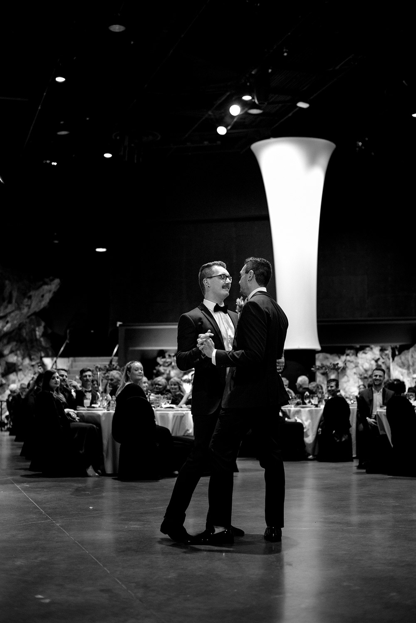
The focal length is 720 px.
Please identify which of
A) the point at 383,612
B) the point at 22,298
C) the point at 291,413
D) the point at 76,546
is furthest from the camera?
the point at 22,298

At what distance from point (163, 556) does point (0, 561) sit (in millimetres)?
771

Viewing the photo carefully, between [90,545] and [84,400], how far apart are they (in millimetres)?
5407

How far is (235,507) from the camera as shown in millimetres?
5113

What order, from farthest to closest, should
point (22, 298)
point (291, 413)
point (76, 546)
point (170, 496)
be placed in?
point (22, 298)
point (291, 413)
point (170, 496)
point (76, 546)

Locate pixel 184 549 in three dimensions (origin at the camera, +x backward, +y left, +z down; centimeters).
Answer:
(-364, 12, 121)

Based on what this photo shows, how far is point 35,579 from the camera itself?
3.05 meters

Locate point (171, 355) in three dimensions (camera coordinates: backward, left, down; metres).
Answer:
(-14.98, 0.76, 0.91)

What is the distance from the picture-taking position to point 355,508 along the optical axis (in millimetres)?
5062

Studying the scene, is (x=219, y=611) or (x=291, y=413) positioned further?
(x=291, y=413)

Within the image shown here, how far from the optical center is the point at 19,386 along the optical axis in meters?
18.6

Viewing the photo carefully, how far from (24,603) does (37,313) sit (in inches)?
716

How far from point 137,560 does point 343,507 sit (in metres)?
2.19

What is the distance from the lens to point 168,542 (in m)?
3.80

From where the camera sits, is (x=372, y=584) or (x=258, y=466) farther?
(x=258, y=466)

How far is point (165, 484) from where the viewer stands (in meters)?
6.55

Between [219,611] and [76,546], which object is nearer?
[219,611]

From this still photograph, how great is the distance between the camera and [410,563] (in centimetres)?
329

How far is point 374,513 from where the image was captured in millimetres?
4793

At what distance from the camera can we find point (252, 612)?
8.37 ft

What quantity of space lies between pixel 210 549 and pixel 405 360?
35.7 feet

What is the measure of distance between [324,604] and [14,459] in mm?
7268

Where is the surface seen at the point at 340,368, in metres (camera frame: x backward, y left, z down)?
(-13.93, -2.56, 1.10)
